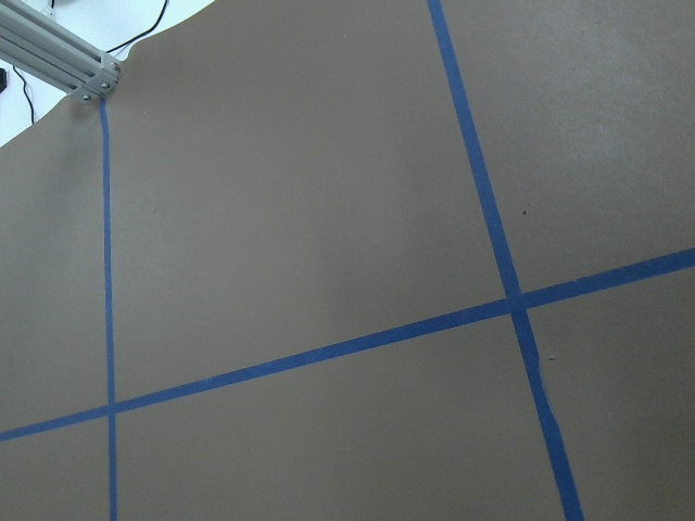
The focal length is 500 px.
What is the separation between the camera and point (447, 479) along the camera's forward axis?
32.2 centimetres

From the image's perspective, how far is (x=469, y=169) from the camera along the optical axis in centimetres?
35.9

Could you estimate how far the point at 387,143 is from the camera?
0.397 m

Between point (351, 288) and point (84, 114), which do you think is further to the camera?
point (84, 114)

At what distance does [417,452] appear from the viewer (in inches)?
13.22

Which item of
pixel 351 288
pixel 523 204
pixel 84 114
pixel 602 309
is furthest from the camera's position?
pixel 84 114

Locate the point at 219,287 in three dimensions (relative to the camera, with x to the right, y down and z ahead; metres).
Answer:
(-0.115, 0.026, 0.452)

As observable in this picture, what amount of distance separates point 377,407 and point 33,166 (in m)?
0.571

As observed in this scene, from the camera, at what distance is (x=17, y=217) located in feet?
2.117

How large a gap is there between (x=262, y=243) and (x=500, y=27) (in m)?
0.254

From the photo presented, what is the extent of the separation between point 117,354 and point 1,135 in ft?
2.260

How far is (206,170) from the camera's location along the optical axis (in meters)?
0.491

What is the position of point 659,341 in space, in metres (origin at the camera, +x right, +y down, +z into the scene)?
(0.176, 0.047, 0.282)

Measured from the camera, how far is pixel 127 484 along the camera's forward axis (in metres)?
0.456

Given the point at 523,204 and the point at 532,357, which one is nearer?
the point at 532,357

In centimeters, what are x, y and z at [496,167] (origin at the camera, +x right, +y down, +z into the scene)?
(10.4, -6.4, 35.0)

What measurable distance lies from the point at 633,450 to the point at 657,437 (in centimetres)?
1.4

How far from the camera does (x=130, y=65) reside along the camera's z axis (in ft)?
1.938

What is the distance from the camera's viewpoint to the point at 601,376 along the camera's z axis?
29.3 centimetres

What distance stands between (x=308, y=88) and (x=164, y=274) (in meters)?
0.225

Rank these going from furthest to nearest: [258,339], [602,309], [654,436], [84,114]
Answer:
[84,114] > [258,339] > [602,309] > [654,436]

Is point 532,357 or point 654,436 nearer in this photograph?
point 654,436

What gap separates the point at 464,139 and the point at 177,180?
0.967ft
